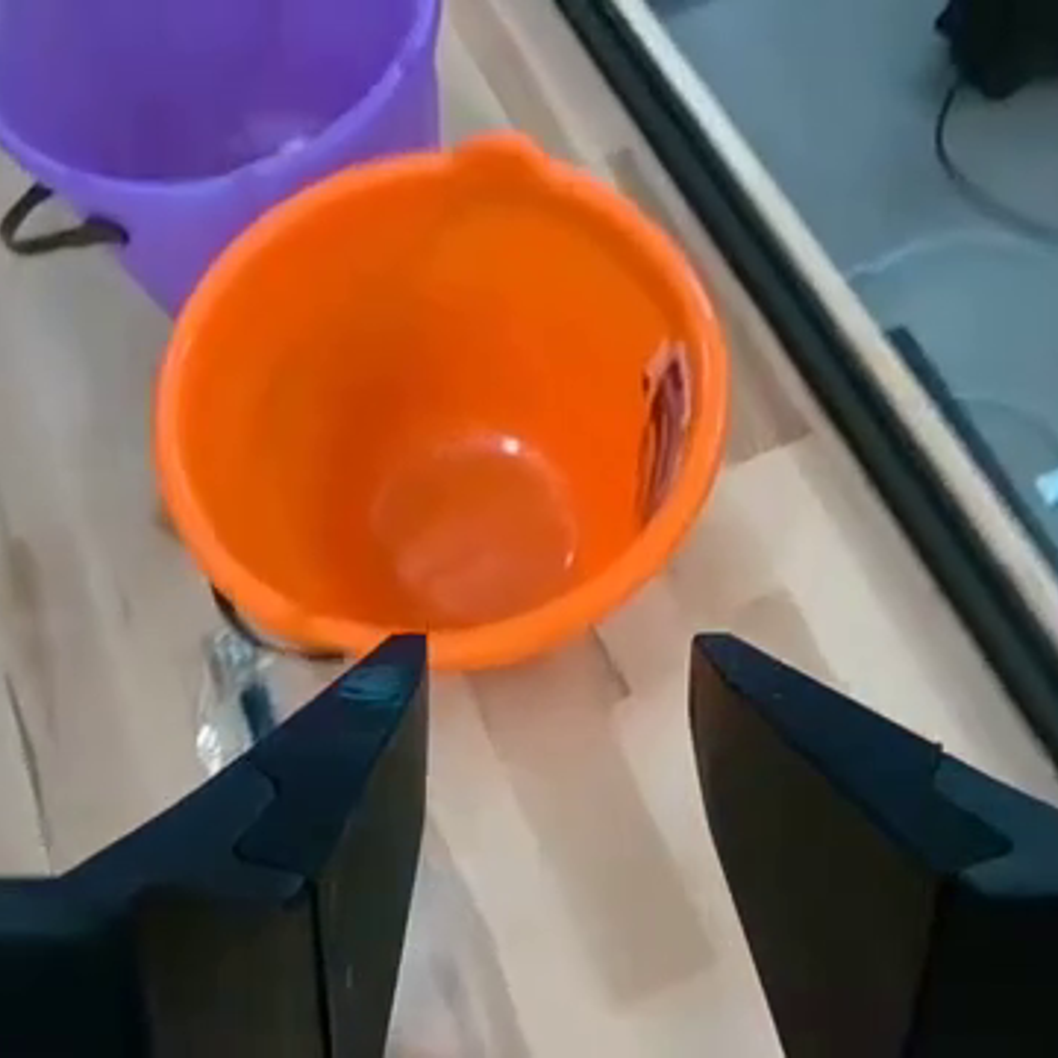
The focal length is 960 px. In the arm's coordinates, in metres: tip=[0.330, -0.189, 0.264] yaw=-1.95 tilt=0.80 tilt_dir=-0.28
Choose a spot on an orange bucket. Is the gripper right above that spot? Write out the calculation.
Orange bucket: pixel (442, 383)
Spot straight below the gripper: (592, 881)
Offset right in the picture ≈ -0.053 m
Offset up in the picture ≈ 0.180 m
Picture right, in the arm's axes = (cos(yaw), sin(yaw)) = (cos(-1.95), sin(-1.95)) = (-0.370, -0.929)
Picture up, in the arm's axes = (-sin(yaw), cos(yaw)) = (0.929, -0.370)
Move = offset right · picture right + offset up · picture up = -0.053 · (-0.370, -0.929) + 0.180 · (0.929, -0.370) = (0.187, -0.017) m
New position = tip + move = (0.330, -0.189) + (0.187, -0.017) = (0.517, -0.206) m
Distance to move = √(0.187² + (-0.017)²) = 0.188 m
Lined up (within 0.02 m)? 0.188 ≥ 0.02, so no
